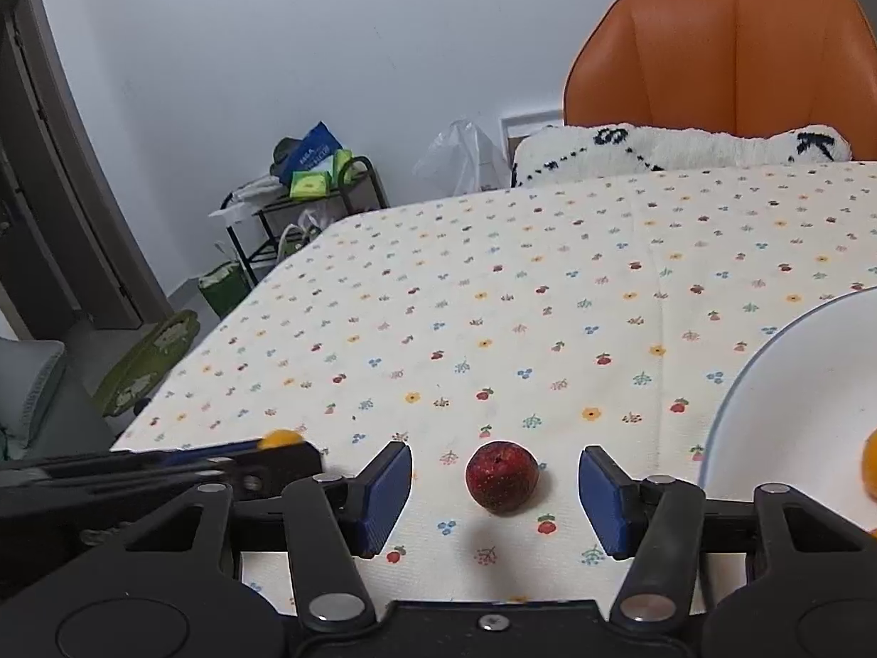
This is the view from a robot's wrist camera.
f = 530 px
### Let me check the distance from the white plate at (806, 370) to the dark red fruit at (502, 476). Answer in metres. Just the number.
0.114

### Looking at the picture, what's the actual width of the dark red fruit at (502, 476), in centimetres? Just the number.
2.7

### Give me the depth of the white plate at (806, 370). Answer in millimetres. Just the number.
162

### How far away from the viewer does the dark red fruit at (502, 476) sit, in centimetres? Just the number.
18.0

